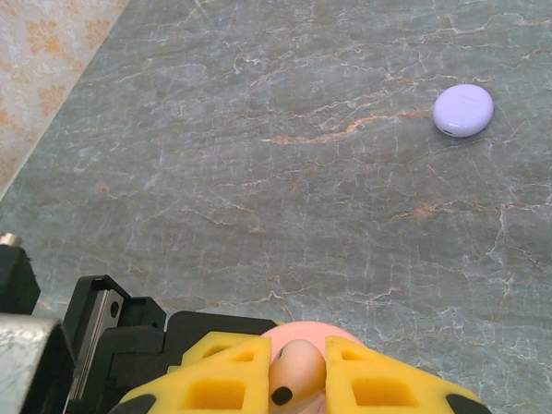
<question>If an object sitting exactly at the photo's centre swapped places with the closed lilac round plastic case at (x=462, y=110), which way would that object move, left or right?</question>
<answer>right</answer>
<question>If the closed lilac round plastic case at (x=462, y=110) is the target, which direction of camera turn would worsen the aim, left or right?</question>
<answer>left</answer>
